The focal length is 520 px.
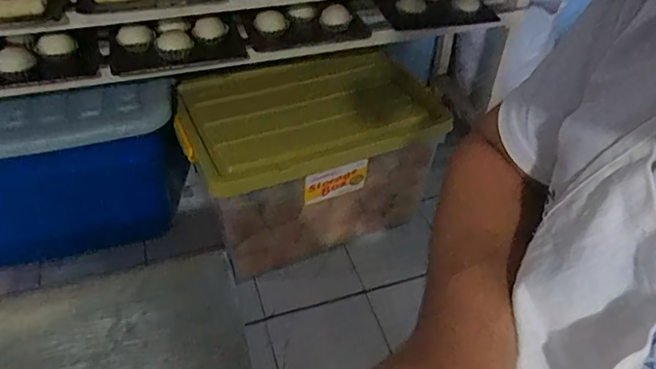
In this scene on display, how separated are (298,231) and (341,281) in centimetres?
20.6

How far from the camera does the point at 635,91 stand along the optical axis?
240mm

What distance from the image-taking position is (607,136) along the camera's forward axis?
0.807ft

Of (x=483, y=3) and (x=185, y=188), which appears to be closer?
(x=483, y=3)

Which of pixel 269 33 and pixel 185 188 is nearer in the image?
pixel 269 33

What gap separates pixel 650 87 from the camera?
9.15 inches

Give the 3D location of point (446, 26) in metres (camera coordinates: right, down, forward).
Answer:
(0.338, -0.451, 1.478)

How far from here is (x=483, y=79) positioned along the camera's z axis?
1.95 m

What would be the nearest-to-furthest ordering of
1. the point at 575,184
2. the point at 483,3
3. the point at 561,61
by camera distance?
the point at 575,184
the point at 561,61
the point at 483,3

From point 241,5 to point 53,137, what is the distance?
1.824 feet

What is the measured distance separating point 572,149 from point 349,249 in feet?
4.47

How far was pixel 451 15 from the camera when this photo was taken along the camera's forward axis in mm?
1459

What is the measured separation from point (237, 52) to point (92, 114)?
410mm

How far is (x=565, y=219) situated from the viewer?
264 millimetres

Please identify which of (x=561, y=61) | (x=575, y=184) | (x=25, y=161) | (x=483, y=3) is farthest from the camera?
(x=483, y=3)

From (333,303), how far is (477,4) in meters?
0.95

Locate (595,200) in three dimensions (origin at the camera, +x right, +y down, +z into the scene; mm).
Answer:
(124, 8, 239)

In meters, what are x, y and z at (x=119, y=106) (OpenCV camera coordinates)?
(-0.538, -0.201, 1.337)

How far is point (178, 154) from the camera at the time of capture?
1611 mm

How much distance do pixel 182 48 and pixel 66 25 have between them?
273mm

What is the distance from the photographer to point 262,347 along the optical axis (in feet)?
4.55

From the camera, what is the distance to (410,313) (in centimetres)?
152.2

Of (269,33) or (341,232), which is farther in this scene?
(341,232)
